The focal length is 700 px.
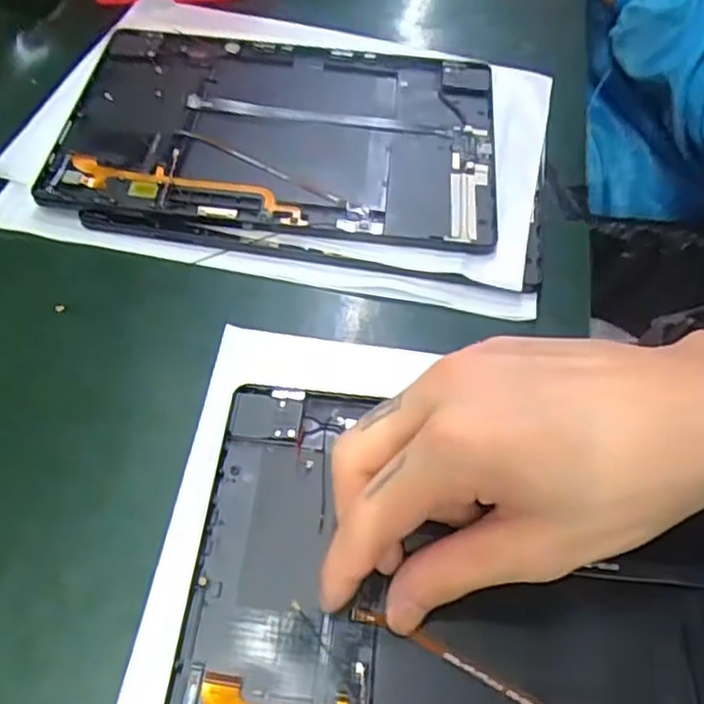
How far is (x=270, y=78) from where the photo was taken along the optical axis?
42.1cm

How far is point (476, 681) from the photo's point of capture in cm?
24.4

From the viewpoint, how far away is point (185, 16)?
47.3 cm

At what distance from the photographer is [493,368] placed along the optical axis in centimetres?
23.0

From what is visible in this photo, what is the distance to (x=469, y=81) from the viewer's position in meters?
0.43

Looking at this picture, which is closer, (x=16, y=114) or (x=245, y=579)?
(x=245, y=579)

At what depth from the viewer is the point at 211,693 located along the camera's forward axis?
9.16 inches

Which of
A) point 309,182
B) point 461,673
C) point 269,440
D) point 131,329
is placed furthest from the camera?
point 309,182

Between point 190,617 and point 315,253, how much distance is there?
180mm

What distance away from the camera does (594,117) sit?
65.8cm

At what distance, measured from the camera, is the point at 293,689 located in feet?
0.79

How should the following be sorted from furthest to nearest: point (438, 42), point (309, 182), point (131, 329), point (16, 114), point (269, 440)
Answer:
point (438, 42) → point (16, 114) → point (309, 182) → point (131, 329) → point (269, 440)

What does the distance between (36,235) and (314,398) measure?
0.17m

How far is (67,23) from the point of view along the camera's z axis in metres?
0.46

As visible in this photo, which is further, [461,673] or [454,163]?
[454,163]

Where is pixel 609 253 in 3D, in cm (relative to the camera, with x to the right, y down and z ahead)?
(22.9, -8.8, 62.7)

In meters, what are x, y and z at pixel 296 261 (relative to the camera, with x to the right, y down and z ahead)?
(-0.028, -0.045, 0.351)

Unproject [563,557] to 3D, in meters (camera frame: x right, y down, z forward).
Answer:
(0.065, 0.063, 0.216)

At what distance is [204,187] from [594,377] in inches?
9.01

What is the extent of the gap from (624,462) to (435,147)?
9.67 inches

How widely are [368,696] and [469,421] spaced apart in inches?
4.11

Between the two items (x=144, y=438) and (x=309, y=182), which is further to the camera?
(x=309, y=182)

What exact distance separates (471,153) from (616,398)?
0.731ft
